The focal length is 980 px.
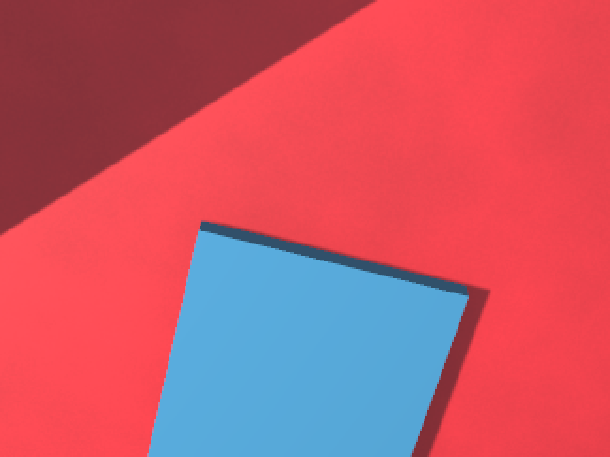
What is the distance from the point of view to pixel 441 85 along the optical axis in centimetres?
22.9

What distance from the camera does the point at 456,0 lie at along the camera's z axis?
0.22 meters

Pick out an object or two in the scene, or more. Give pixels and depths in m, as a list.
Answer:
- tile (302, 365): 0.253 m

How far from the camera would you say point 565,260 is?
24.5cm

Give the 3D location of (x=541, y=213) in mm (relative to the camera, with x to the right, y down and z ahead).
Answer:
(59, -4, 240)

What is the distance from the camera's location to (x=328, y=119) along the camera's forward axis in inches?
9.20

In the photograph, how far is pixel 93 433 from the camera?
27.1cm

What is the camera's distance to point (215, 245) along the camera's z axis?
24.1 centimetres

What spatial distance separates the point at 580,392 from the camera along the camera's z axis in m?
0.26

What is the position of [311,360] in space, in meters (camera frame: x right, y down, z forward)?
(0.002, 0.034, 0.252)

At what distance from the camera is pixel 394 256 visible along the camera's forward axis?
0.810ft
